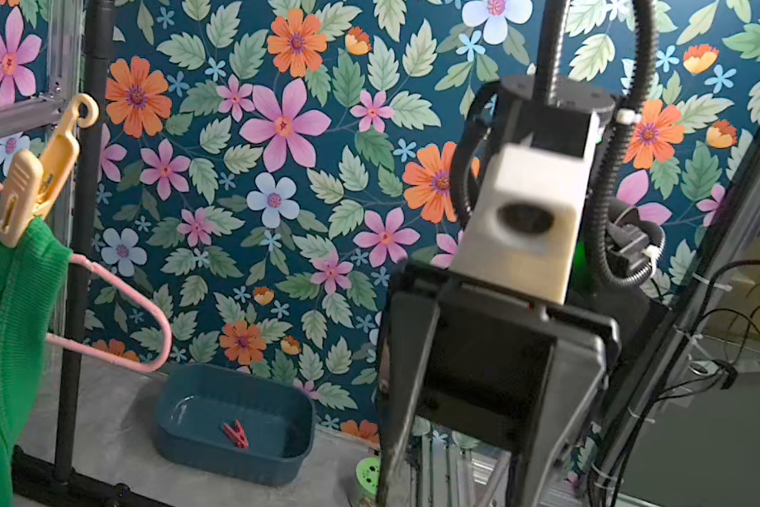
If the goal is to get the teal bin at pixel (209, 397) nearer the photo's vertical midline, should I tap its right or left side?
Left
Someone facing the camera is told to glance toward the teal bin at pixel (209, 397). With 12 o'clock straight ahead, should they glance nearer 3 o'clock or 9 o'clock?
3 o'clock
